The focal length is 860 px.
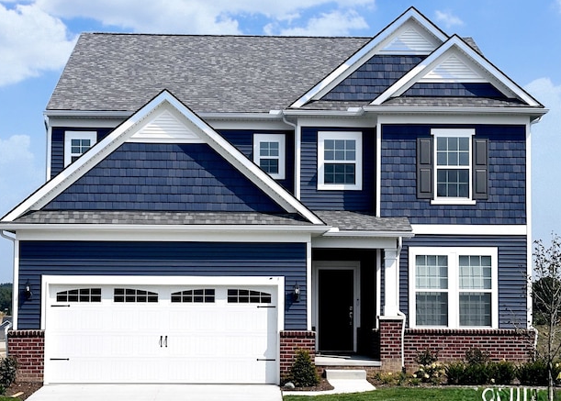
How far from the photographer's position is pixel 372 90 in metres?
22.6

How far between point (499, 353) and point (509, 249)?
8.43ft

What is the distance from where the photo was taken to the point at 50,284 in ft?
61.7

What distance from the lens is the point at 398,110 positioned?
2121 cm

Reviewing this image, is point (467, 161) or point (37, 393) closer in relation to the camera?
point (37, 393)

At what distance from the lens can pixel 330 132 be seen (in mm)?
22330

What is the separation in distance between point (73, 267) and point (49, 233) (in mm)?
911

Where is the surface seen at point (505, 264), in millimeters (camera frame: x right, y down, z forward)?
(5524, 1578, 21158)

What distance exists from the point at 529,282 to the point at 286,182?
701 centimetres

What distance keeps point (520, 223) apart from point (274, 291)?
663 centimetres

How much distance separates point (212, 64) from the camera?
85.8 ft

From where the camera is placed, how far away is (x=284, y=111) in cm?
2206

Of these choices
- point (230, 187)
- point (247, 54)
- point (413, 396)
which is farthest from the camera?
point (247, 54)

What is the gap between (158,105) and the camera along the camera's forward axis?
19406mm

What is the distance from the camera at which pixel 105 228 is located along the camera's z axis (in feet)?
61.0

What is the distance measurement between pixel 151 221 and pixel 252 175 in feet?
8.07

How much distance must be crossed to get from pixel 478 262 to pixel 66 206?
392 inches

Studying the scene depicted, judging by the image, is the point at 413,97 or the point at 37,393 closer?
the point at 37,393

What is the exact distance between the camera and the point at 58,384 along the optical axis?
18.5m

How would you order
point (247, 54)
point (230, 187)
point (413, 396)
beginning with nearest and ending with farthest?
point (413, 396)
point (230, 187)
point (247, 54)

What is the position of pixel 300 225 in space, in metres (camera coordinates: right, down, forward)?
(0.44, 0.54, 18.72)

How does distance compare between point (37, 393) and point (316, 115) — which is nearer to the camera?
point (37, 393)

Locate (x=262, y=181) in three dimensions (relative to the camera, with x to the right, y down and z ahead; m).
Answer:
(-0.41, -0.43, 19.20)
